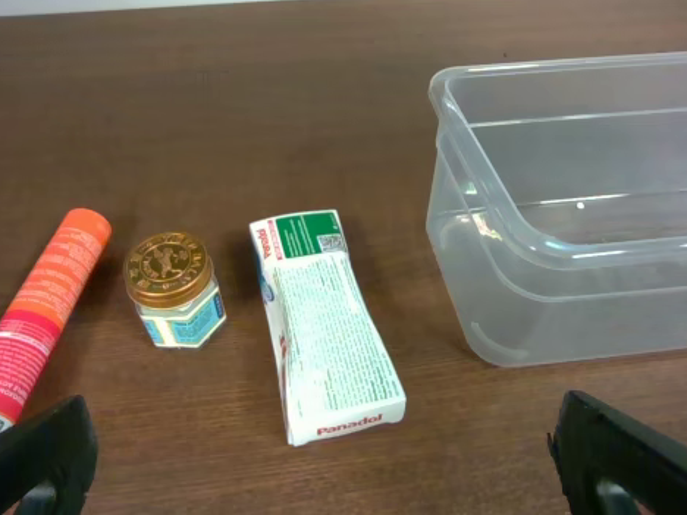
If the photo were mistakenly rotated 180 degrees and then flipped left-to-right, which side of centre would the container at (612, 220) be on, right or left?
right

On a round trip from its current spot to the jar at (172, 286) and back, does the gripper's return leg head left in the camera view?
no

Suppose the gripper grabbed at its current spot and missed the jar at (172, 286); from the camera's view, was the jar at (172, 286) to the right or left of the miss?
left

